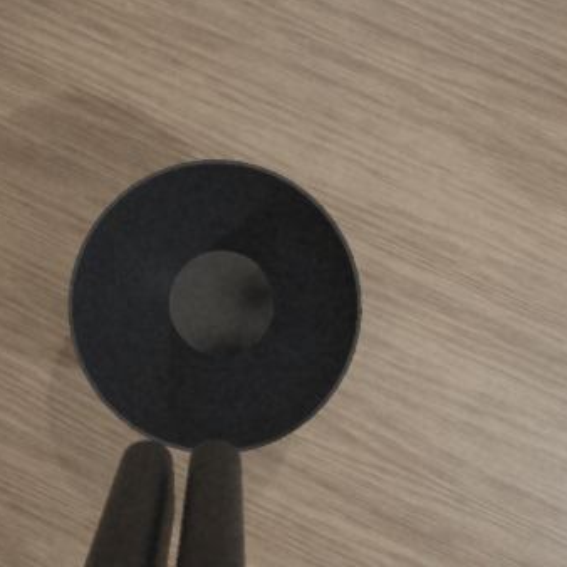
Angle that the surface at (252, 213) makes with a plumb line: 37 degrees
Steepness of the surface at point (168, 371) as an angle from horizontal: 50 degrees
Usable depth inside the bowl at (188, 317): 4.8 centimetres
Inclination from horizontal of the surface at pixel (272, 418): 66 degrees
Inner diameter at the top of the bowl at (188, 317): 11.3 centimetres
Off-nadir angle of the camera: 3 degrees
